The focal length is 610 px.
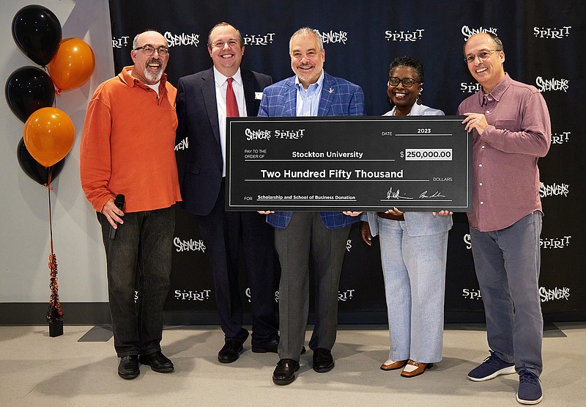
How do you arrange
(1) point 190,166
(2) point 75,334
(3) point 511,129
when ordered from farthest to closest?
(2) point 75,334, (1) point 190,166, (3) point 511,129

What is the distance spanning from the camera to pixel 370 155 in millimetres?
3047

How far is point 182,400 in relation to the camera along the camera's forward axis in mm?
3010

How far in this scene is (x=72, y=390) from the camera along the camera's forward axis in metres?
3.16

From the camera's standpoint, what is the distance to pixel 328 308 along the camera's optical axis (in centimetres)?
333

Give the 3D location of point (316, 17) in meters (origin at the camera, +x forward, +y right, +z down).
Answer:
(4.03, 0.15, -1.23)

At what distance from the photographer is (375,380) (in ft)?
10.6

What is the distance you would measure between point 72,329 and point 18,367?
702mm

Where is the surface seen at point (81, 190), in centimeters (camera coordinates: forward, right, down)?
(418, -145, -9)

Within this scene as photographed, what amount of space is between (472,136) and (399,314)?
1.02 m

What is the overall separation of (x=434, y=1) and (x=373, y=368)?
7.68 ft

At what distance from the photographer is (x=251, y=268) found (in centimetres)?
359

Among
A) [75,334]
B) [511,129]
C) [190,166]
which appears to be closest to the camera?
[511,129]

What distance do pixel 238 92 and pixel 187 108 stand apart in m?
0.31

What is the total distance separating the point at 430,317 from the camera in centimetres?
320

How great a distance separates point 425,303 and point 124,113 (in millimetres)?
1854

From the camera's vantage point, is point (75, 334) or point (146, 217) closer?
point (146, 217)

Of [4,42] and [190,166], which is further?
[4,42]

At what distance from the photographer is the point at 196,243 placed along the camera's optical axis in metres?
4.18

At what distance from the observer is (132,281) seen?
3301 millimetres

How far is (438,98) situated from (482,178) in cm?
120

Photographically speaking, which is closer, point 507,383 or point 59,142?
point 507,383

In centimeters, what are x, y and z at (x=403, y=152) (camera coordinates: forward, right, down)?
(302, 54, -25)
